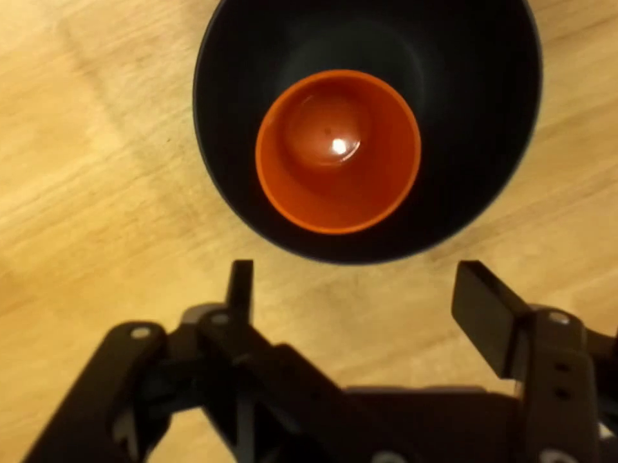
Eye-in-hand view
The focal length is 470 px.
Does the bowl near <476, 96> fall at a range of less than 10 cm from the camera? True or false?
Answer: False
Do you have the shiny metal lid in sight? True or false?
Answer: False
